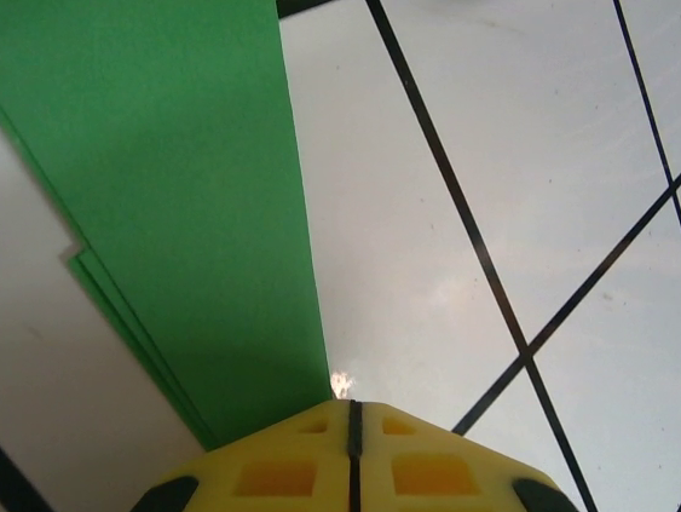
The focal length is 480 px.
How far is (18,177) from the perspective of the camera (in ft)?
0.23

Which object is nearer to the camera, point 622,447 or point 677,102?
point 622,447

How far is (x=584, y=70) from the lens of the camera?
0.473ft

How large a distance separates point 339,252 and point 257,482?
4.5cm

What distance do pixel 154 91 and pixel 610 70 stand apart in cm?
14.3

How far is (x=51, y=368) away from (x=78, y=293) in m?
0.01

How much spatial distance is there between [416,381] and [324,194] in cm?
4.7

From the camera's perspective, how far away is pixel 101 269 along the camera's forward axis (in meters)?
0.07

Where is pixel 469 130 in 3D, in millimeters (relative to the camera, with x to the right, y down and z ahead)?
(32, -31, 117)

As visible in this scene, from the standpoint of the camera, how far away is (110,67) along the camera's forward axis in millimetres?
74

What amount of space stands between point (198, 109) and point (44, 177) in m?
0.03

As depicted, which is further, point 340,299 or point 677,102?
point 677,102

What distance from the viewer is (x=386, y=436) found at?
0.08 metres

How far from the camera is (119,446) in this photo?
76mm

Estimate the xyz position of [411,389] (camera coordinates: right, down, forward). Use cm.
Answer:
(1.6, 3.0, 10.7)

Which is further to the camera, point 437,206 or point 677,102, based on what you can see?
point 677,102

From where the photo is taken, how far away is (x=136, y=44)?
0.08m

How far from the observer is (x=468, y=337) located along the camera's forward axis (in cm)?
11.6

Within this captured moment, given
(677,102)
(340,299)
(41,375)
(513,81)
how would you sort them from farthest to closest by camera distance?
(677,102) > (513,81) > (340,299) > (41,375)

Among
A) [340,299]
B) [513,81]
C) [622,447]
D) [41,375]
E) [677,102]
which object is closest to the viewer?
[41,375]

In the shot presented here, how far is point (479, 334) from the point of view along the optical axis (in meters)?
0.12

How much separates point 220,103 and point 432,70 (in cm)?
5.4

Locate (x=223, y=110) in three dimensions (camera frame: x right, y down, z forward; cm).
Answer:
(-2.0, -2.5, 8.3)
